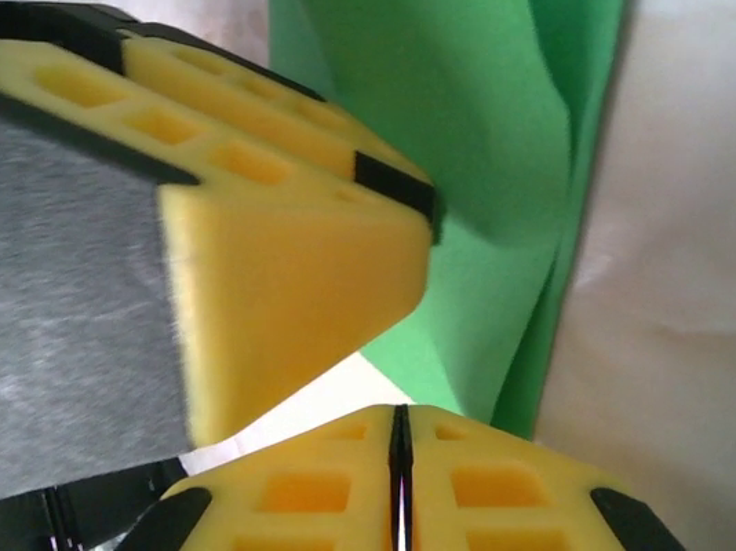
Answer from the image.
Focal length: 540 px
In the image from the wrist camera, what shift lines the gripper up on the green sheet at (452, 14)? Round it.
1 cm to the right, 7 cm up.
How far forward is the green sheet, measured from the fingertips along where the gripper points? Round it.
2 cm.
